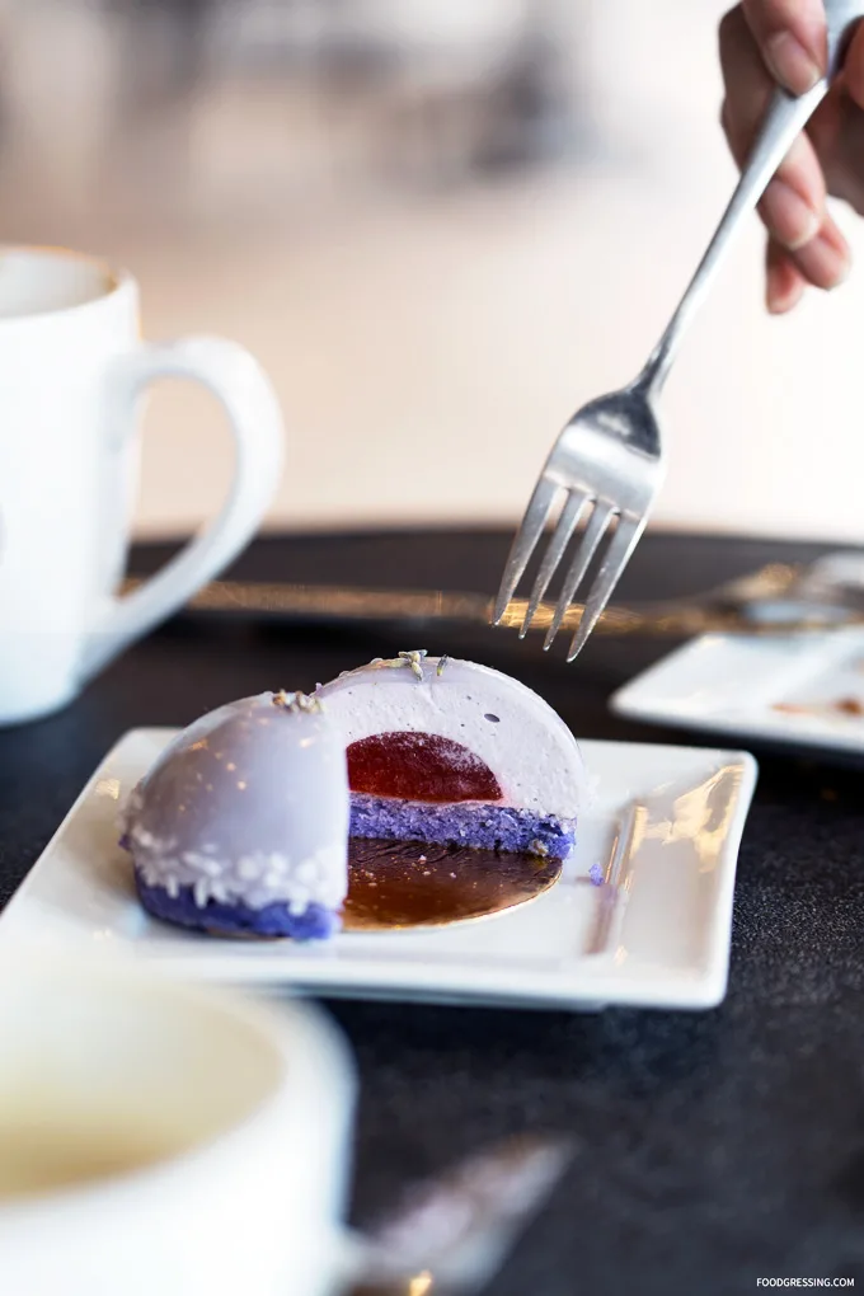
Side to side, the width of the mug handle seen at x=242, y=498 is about 3.3 centimeters.
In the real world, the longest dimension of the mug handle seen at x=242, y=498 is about 7.1 centimeters.
